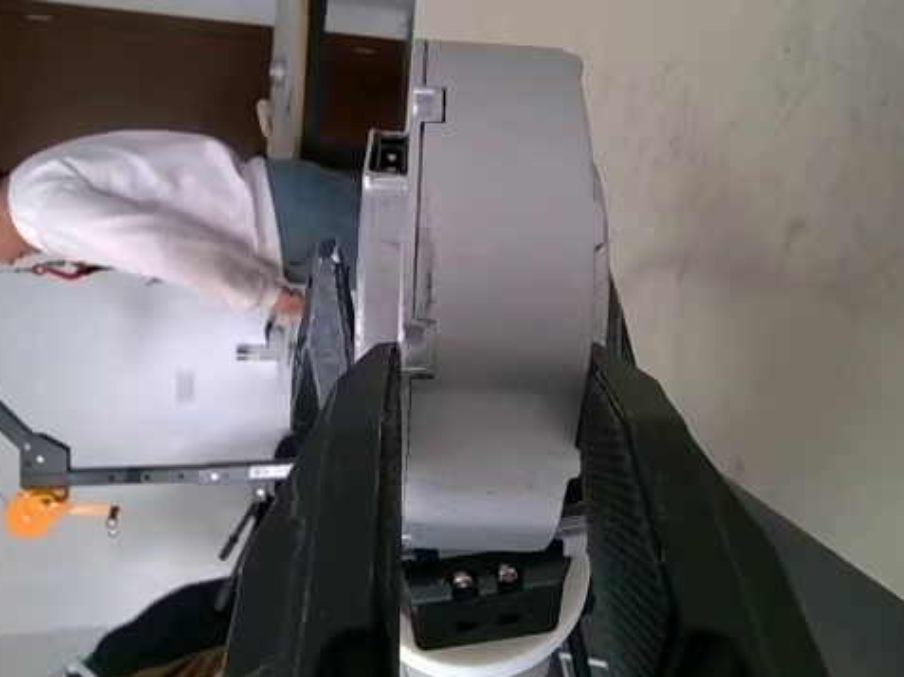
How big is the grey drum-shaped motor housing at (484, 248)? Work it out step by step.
Physical size ≈ 7.1 cm
Opposite edges: (474, 549), (491, 45)
Apparent size = √((491 - 474)² + (549 - 45)²) = 504 px
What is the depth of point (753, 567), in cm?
6.5
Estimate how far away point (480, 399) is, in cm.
9.1
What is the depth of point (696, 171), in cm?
26.3
